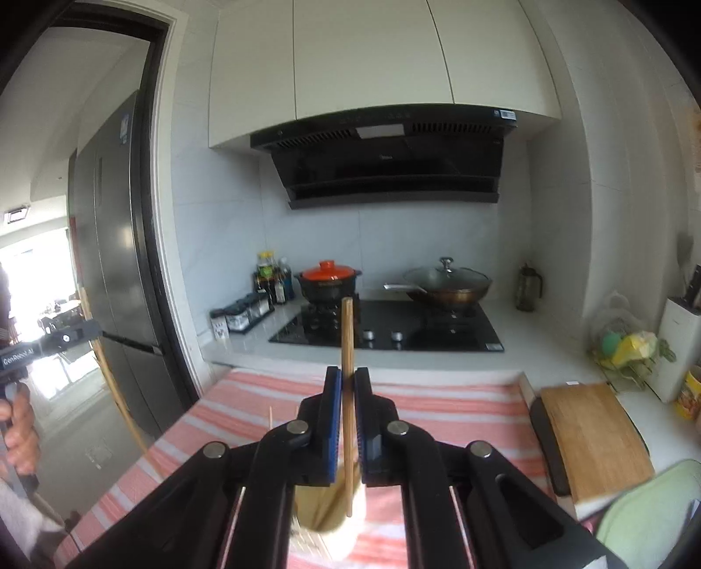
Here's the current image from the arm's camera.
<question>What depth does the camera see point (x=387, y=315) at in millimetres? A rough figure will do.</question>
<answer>994mm.</answer>
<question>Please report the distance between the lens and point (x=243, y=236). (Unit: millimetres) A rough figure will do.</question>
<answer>1085mm.</answer>
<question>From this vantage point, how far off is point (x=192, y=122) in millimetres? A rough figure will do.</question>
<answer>683mm.</answer>
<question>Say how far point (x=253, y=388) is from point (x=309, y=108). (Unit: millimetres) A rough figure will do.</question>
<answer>858mm.</answer>
